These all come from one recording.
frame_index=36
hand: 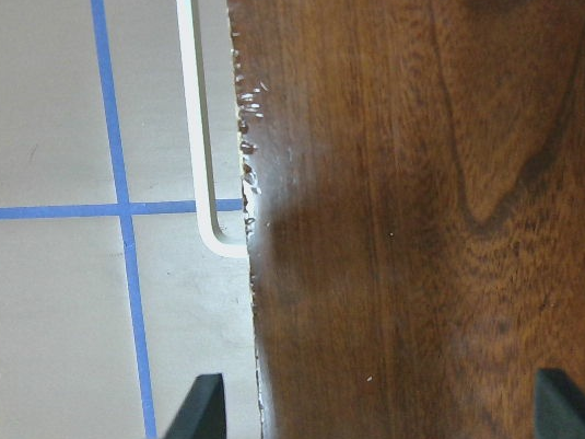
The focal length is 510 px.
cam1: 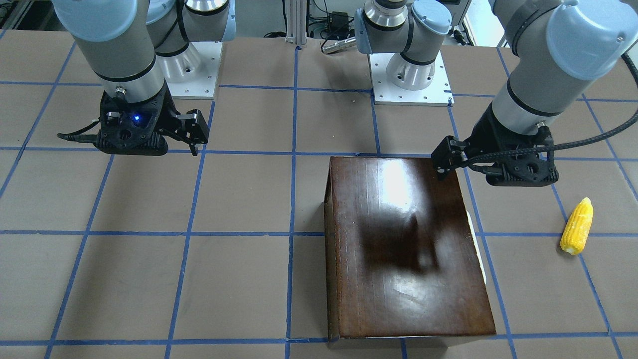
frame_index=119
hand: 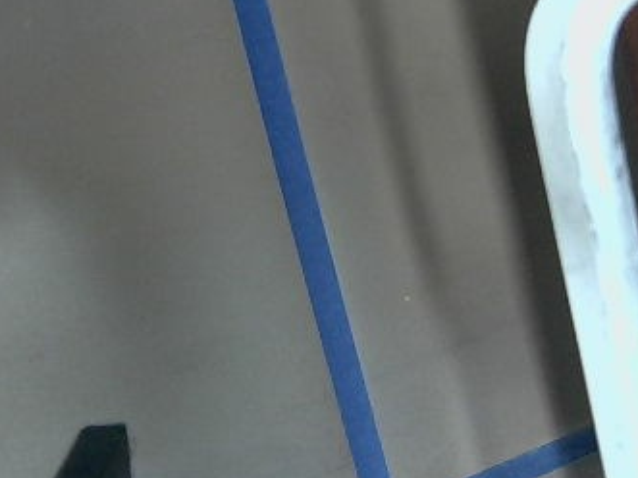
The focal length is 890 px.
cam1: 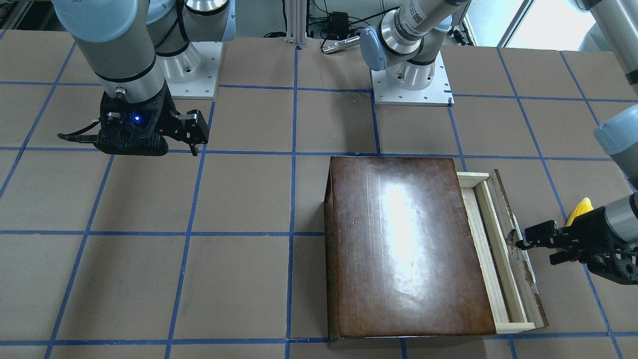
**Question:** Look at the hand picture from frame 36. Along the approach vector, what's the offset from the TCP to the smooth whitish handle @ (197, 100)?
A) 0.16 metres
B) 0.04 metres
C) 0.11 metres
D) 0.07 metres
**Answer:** C

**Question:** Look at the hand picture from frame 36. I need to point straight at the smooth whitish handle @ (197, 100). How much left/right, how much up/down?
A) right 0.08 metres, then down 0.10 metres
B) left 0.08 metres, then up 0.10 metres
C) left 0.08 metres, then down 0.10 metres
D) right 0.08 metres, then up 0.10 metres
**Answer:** B

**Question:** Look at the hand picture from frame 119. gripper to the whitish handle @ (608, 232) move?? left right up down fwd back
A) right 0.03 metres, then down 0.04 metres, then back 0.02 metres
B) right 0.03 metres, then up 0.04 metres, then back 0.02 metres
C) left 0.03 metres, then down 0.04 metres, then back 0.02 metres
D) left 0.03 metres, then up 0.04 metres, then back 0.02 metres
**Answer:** B

